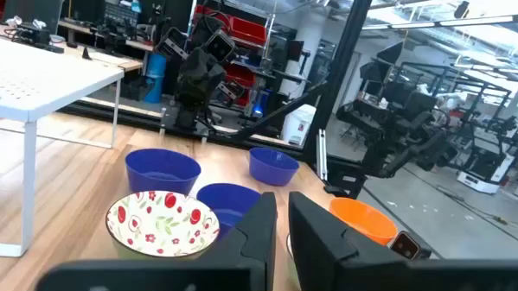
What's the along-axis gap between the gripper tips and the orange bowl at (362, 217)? 316 millimetres along the approach axis.
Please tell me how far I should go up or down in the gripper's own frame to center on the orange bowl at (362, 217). Go 200 millimetres down.
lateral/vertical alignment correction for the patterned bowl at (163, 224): 132 millimetres to the left and 145 millimetres down, then it's aligned.
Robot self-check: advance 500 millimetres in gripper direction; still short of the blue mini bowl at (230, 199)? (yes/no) No.
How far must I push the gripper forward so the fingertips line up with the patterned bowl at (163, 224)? Still 207 millimetres.
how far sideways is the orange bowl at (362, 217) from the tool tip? Roughly 166 millimetres to the right.
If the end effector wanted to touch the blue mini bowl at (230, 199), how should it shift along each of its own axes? Using the gripper's own axes, the move from the fingertips to the blue mini bowl at (230, 199) is 56 millimetres to the left, 161 millimetres down and 307 millimetres forward.
